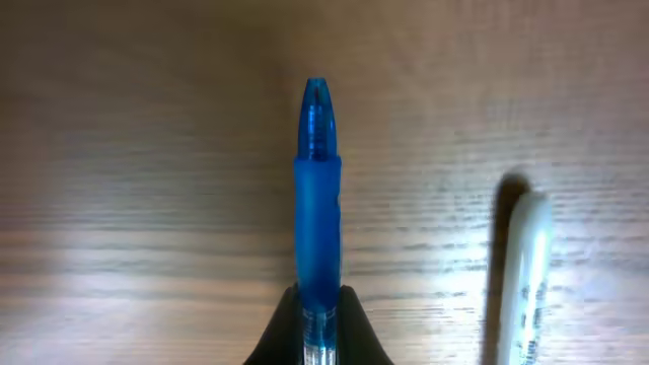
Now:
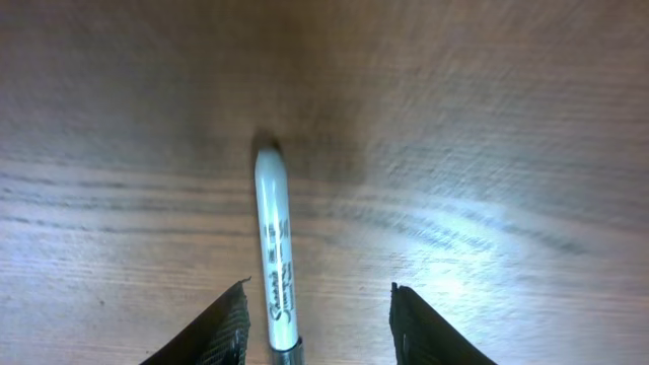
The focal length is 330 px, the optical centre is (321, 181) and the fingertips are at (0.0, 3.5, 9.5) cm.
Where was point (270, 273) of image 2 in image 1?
[518, 341]
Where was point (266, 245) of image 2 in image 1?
[519, 309]
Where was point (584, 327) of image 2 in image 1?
out of view
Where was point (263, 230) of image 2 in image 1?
[519, 292]
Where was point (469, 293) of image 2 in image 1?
out of view
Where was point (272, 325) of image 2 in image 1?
out of view
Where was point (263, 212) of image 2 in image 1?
[525, 273]
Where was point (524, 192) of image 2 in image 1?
out of view
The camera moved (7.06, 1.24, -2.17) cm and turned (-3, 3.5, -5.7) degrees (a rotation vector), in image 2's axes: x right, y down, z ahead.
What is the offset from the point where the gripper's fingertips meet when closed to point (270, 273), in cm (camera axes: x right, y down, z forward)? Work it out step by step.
In image 1: (518, 341)
Lens distortion: small
With the camera's turn undone = (518, 341) rotated by (3, -3.5, 5.7) degrees = (472, 332)
Shift in x = 472 - 270 = 202 px
Pixels from centre = 472 - 321 = 151 px
Depth = (focal length * move right - pixels from centre * move ahead) / shift = (330 * 7.06 - 151 * (-2.17)) / 202 = (2329.8 - (-327.67)) / 202 = 2657.47 / 202 = 13.2 cm
Right of the camera = (x - centre x) * depth / focal length = (270 - 321) * 13.2 / 330 = -2.0 cm
Down from the camera = (y - centre y) * depth / focal length = (273 - 181) * 13.2 / 330 = 3.7 cm
From the fingertips = (right, down, depth) - fingertips = (-2.0, 3.7, 13.2) - (0.0, 3.5, 9.5) = (-2.0, 0.2, 3.7) cm
Between the fingers? no
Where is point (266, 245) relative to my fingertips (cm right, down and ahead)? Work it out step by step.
In image 1: (519, 309)
Lens distortion: small
With the camera's turn undone = (519, 309) rotated by (3, -3.5, 5.7) degrees = (477, 303)
Shift in x = 477 - 266 = 211 px
Pixels from centre = 477 - 321 = 156 px
Depth = (focal length * move right - pixels from centre * move ahead) / shift = (330 * 7.06 - 156 * (-2.17)) / 211 = (2329.8 - (-338.52)) / 211 = 2668.32 / 211 = 12.6 cm
Right of the camera = (x - centre x) * depth / focal length = (266 - 321) * 12.6 / 330 = -2.1 cm
Down from the camera = (y - centre y) * depth / focal length = (245 - 181) * 12.6 / 330 = 2.4 cm
From the fingertips = (right, down, depth) - fingertips = (-2.1, 2.4, 12.6) - (0.0, 3.5, 9.5) = (-2.1, -1.1, 3.1) cm
Between the fingers? no
